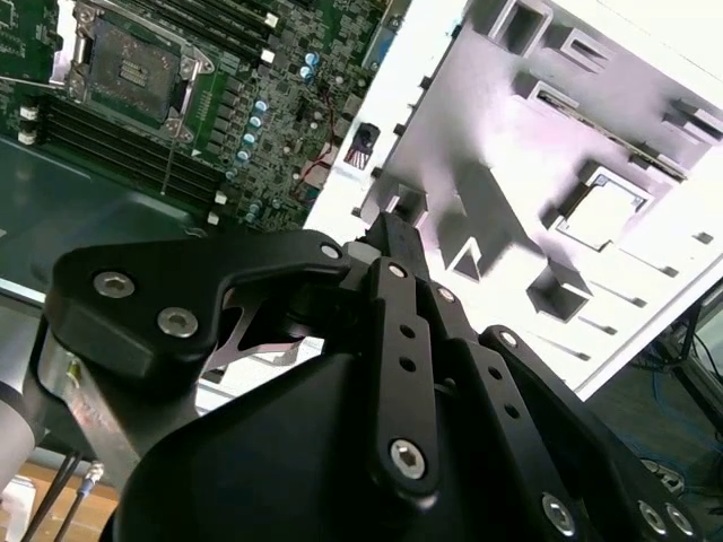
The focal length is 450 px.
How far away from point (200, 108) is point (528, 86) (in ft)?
0.783

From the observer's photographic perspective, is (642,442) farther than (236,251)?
Yes

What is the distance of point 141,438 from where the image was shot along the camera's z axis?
0.211 ft

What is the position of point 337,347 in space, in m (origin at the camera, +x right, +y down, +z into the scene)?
(-0.005, 0.019, 0.107)

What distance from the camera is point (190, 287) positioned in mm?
80

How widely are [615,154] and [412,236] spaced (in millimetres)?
282

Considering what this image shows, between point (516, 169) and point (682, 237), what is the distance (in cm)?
17.2

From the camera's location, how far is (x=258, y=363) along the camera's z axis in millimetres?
261

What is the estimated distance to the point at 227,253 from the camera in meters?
0.094

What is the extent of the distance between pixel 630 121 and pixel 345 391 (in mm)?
358

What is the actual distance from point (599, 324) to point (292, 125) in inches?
13.98

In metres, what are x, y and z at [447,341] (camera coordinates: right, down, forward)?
(0.020, 0.017, 0.104)

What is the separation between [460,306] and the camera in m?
0.124

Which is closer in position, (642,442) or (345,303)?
(345,303)

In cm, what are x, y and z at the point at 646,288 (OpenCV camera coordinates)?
(27.4, 1.9, 42.4)

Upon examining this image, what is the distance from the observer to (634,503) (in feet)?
0.253

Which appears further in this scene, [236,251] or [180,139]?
[180,139]

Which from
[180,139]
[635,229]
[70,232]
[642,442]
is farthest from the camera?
[642,442]

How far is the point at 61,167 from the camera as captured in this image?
350 millimetres

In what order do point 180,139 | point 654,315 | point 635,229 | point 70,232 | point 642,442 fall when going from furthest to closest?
point 642,442
point 654,315
point 635,229
point 180,139
point 70,232

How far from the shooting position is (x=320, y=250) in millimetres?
112

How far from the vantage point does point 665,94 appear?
0.327 meters

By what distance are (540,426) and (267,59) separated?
11.02 inches
